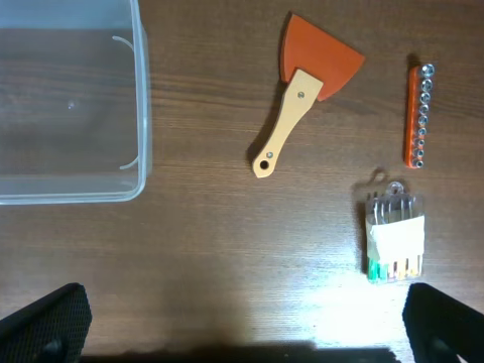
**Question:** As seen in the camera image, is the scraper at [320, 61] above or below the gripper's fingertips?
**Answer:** Above.

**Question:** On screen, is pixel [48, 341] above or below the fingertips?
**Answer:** Below.

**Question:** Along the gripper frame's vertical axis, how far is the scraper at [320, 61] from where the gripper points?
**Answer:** 1.6 inches up.

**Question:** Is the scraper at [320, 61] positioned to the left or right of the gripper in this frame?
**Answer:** Right.

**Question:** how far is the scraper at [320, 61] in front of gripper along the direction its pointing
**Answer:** 12.9 inches.

